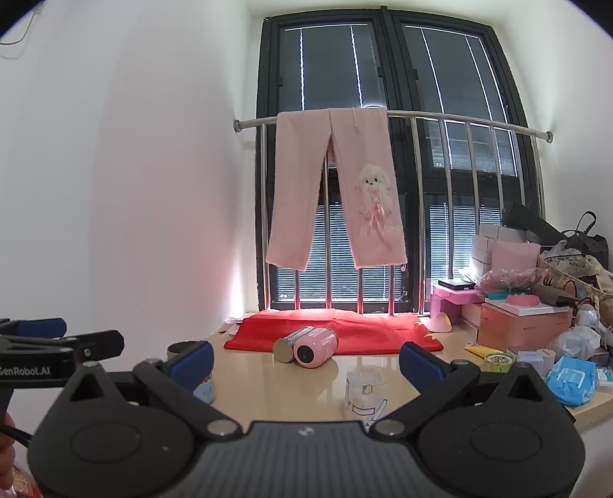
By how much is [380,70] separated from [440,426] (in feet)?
5.103

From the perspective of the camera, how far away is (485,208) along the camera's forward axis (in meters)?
1.065

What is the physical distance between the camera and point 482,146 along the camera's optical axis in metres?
1.051

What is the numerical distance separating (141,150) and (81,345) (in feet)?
1.718

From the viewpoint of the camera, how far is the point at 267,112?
1.226 metres

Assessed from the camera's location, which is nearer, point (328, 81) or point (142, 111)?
point (142, 111)

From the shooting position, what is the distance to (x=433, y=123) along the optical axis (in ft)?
3.580

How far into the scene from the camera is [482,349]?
2.107 feet

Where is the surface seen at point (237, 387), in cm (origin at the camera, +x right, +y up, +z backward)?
(-15.2, -24.1, -56.9)

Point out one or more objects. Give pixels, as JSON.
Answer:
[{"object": "clear glass", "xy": [364, 391]}]

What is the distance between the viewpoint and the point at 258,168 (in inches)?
48.18

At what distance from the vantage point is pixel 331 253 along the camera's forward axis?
1.199m

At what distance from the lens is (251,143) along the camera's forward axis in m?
1.238

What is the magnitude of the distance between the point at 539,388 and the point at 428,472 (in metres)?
0.053

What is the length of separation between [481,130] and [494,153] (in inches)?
5.14

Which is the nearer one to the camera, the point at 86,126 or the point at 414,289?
the point at 86,126

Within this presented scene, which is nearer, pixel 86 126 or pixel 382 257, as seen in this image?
pixel 86 126

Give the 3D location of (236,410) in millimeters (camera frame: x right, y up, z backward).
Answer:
(-132, -250, -475)
